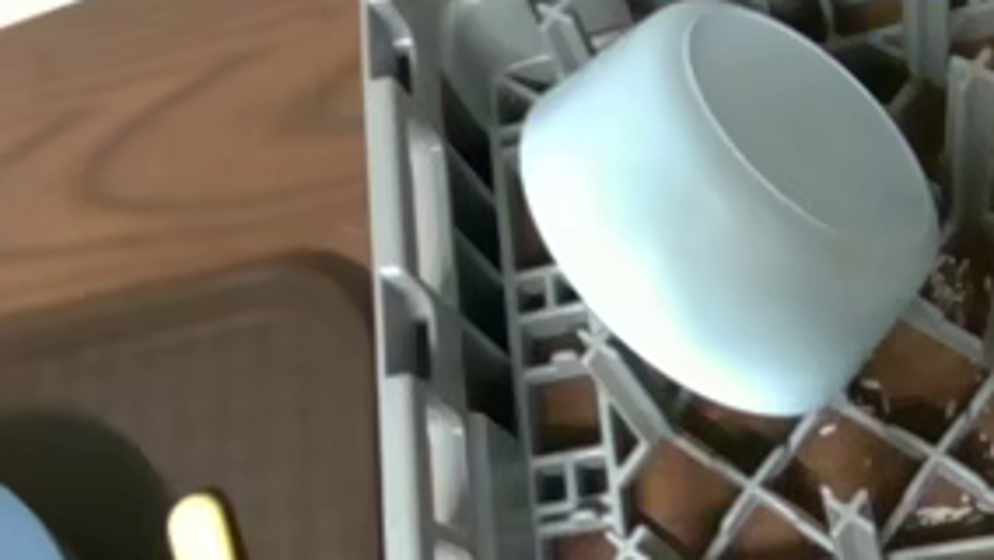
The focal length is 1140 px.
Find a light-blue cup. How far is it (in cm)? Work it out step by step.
Position in the image: (729, 201)
Endpoints: (591, 64), (873, 346)
Size in pixels = √((873 - 591)² + (346 - 64)²) = 399 px
Actual size ≈ 10.2 cm
Distance = focal length · actual size / size in pixels = 1140 · 10.2 / 399 = 29.1 cm
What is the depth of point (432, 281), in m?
0.333
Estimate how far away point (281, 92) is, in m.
0.479
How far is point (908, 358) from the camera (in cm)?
35.1
